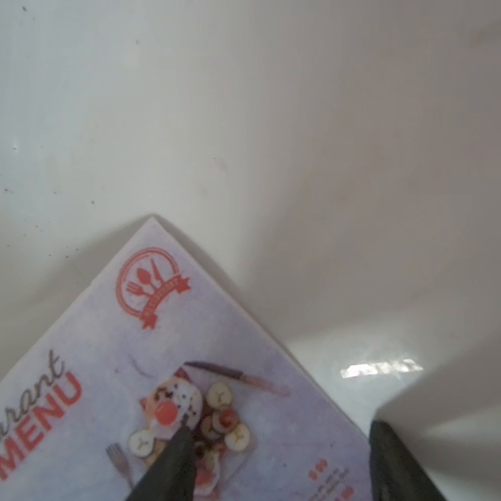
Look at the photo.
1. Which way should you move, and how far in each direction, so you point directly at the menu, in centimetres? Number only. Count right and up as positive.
-4.1, +1.5
